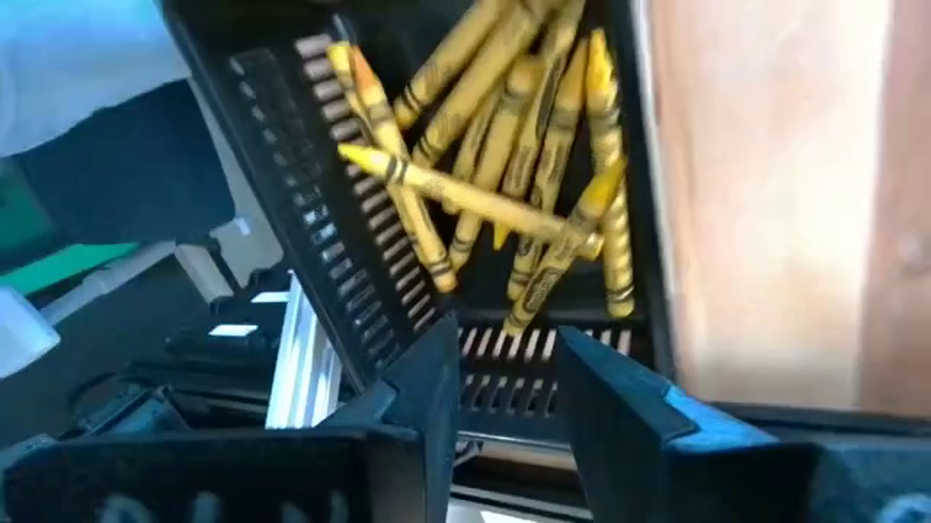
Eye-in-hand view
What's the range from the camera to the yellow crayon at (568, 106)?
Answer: About 0.136 m from the camera.
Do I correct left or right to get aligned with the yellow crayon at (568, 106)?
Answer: Easy: right.
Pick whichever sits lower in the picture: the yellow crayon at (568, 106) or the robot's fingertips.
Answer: The robot's fingertips are lower in the picture.
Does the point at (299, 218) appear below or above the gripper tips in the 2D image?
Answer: The point at (299, 218) appears above the gripper tips in the 2D image.
